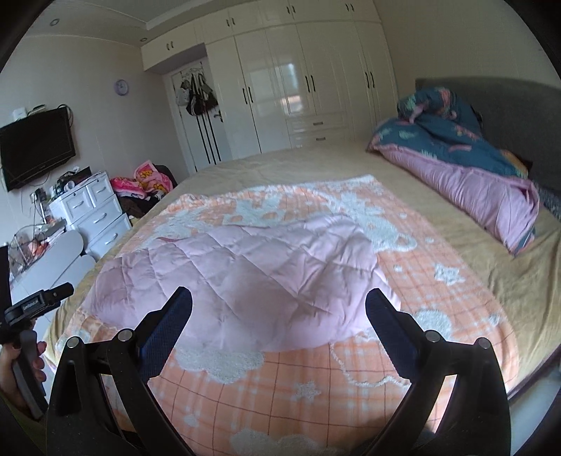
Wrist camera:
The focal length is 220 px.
> Give the 3D distance separating the surface at column 125, row 128 and the surface at column 260, row 261. Report lengths in feet.
That's roughly 8.8 feet.
> I'd like the distance from the camera to the surface at column 305, row 149. Report lengths in feet.
I'd say 5.3 feet.
> The surface at column 166, row 122 to the surface at column 275, row 80, how far? Report lengths in feet.
Somewhere around 6.0 feet.
> Which lies at the greater depth: the surface at column 361, row 109 or the surface at column 166, row 122?
The surface at column 166, row 122 is deeper.
> Which is nearer in depth, the surface at column 275, row 80 or the surface at column 198, row 396?
The surface at column 198, row 396, it seems.
